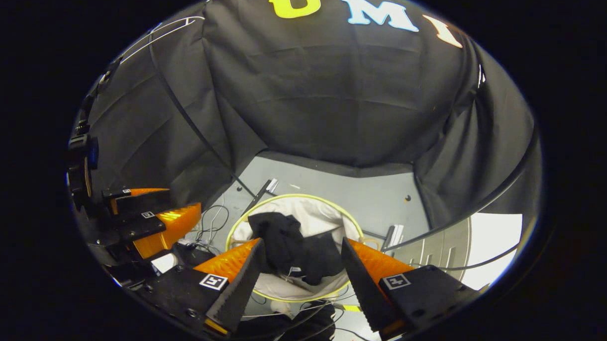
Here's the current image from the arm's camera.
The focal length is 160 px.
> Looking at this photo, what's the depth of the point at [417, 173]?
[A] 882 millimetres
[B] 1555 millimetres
A
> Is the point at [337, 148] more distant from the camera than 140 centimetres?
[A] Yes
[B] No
B
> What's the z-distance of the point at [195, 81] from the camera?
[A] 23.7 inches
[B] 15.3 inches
A
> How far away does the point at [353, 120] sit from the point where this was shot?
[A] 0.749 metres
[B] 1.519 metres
A
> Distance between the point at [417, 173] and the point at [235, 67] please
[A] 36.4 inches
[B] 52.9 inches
B
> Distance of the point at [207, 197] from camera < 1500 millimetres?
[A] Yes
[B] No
A
